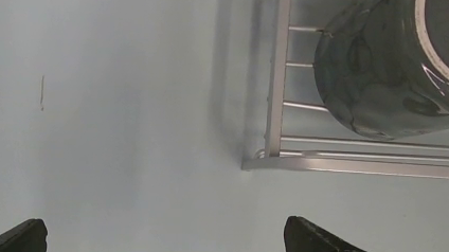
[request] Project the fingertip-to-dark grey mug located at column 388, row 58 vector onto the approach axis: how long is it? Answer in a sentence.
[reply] I'd say 79 mm.
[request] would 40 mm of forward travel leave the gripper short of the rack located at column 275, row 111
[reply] yes
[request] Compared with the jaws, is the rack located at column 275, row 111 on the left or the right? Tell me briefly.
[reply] Hmm, right.
